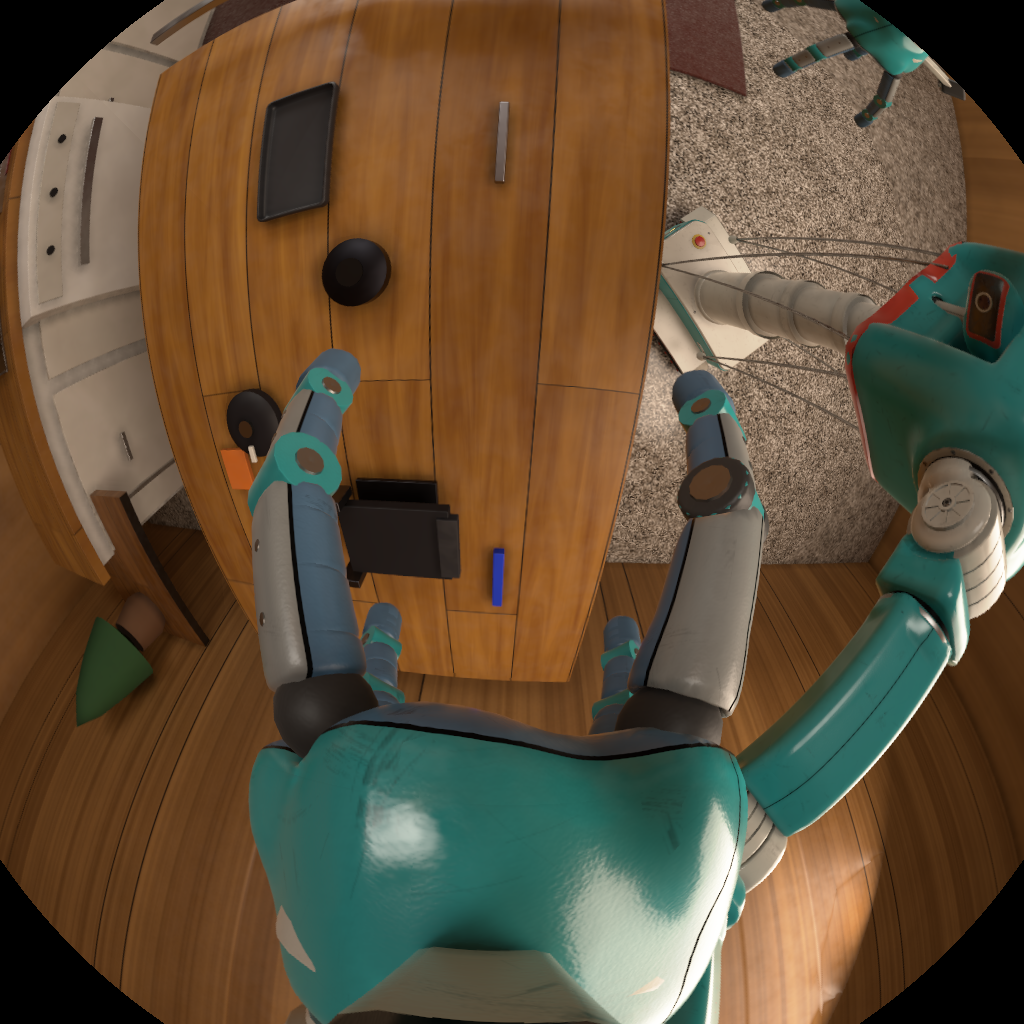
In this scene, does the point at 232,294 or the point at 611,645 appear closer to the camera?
the point at 611,645

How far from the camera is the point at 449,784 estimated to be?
0.025 m

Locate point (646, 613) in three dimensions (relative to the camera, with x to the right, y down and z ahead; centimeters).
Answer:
(58.0, 43.8, 149.8)

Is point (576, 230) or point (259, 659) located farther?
point (259, 659)

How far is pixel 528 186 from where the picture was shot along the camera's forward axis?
32.0 cm

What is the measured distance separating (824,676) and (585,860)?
306mm

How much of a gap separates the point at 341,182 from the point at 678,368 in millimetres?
1253

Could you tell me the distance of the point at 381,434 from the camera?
508 millimetres

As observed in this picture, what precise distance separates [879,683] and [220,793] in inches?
59.43

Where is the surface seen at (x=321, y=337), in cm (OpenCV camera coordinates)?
(-26.0, -23.8, 42.5)

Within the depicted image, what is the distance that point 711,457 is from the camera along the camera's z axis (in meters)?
0.066

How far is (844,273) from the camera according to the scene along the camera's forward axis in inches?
35.39

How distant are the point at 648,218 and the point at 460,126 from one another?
25.7cm

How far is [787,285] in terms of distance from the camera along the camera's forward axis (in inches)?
20.36

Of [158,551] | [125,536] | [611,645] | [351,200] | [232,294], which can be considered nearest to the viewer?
[611,645]

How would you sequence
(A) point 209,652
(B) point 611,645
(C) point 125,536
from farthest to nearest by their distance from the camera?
(A) point 209,652 > (C) point 125,536 > (B) point 611,645

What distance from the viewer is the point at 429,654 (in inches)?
31.63

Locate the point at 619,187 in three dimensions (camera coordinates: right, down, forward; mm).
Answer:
(128, -388, 313)

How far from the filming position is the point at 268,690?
1050 mm

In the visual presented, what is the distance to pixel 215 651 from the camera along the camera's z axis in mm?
1127

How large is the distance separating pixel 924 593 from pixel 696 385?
26.4cm

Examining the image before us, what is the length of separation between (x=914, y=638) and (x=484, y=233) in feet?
1.852

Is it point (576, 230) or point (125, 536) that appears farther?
point (125, 536)
